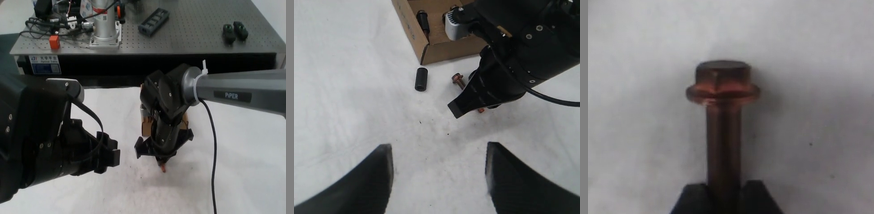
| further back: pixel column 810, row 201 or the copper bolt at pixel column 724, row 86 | Pixel column 810, row 201 |
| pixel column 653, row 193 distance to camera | 121mm |
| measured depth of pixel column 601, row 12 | 107mm |
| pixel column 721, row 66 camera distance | 98mm |
